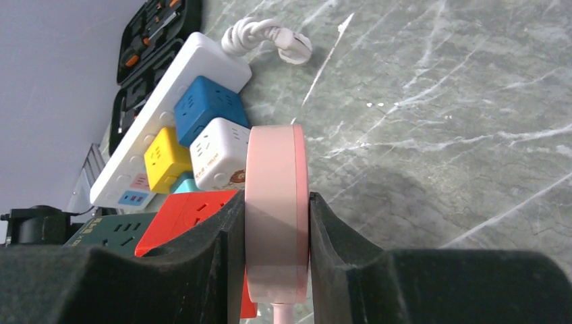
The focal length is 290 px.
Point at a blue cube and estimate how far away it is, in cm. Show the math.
Position in the image: (209, 101)
Opposite edges: (174, 117), (239, 97)
Size in the image = √((239 − 174)² + (117 − 97)²) = 68 px
Real size ≈ 7.8 cm
Distance from the camera = focal length × real size ÷ size in the image = 290 × 7.8 ÷ 68 = 33.3 cm
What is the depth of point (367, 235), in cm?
23.4
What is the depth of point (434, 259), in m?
0.032
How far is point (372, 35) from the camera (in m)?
0.264
